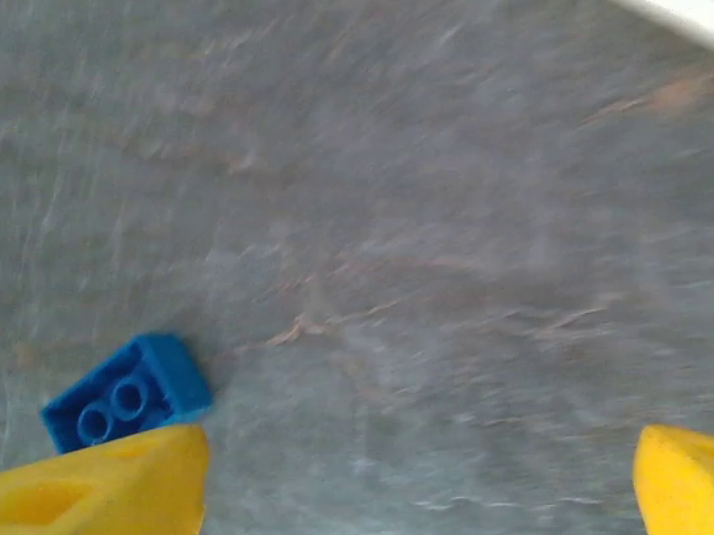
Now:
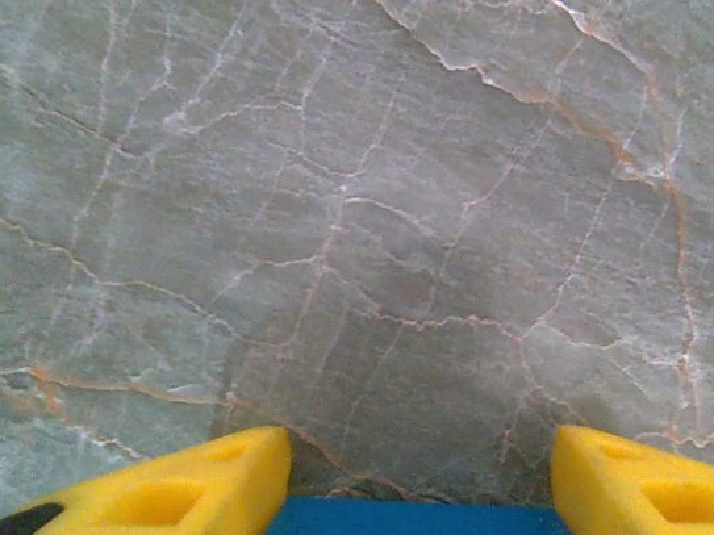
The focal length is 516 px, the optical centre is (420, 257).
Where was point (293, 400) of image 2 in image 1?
[118, 326]
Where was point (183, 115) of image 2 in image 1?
[48, 219]
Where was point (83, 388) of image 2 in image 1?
[37, 351]
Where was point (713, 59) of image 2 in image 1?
[259, 99]
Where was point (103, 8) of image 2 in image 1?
[7, 186]
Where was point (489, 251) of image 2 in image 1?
[182, 229]
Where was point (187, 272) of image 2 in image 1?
[65, 286]
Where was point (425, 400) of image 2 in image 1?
[171, 307]
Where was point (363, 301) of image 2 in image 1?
[136, 272]
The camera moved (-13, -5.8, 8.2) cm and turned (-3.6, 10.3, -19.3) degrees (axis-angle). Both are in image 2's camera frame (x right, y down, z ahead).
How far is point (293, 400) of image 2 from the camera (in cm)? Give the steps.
Match in image 1: (118, 326)
Lens distortion: small
Corrected for the turn = (118, 326) rotated by (3.6, -10.3, 19.3) degrees = (-23, 166)
Parallax in x = -23 − 293 = -316 px
Pixels from centre = -23 − 420 = -443 px
Depth = (focal length × move right − pixels from centre × move ahead) / parallax = (516 × (-13) − (-443) × 8.2) / (-316) = (-6708 − (-3632.6)) / (-316) = -3075.4 / (-316) = 9.7 cm
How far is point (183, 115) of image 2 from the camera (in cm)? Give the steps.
Match in image 1: (48, 219)
Lens distortion: small
Corrected for the turn = (48, 219) rotated by (3.6, -10.3, 19.3) degrees = (-74, 17)
Parallax in x = -74 − 183 = -257 px
Pixels from centre = -74 − 420 = -494 px
Depth = (focal length × move right − pixels from centre × move ahead) / parallax = (516 × (-13) − (-494) × 8.2) / (-257) = (-6708 − (-4050.8)) / (-257) = -2657.2 / (-257) = 10.3 cm
